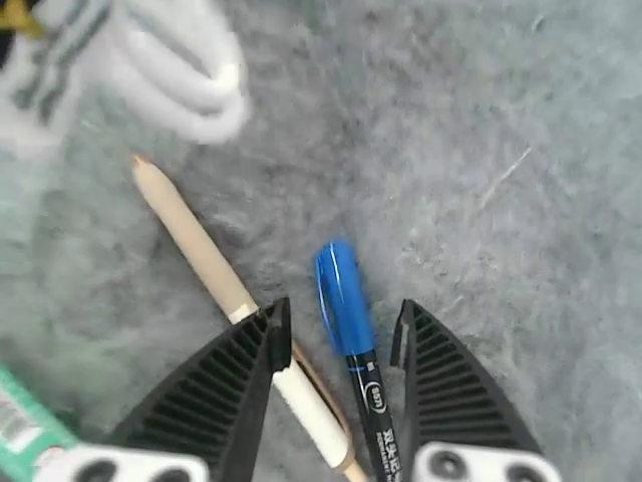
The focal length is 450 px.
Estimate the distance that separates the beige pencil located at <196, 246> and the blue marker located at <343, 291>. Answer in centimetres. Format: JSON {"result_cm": 5.5}
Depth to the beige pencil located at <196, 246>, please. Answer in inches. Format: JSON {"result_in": 6.4}
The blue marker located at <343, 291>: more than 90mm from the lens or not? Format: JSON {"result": true}
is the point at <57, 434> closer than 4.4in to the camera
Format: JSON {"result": false}
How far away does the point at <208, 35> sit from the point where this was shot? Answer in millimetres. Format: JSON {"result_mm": 177}
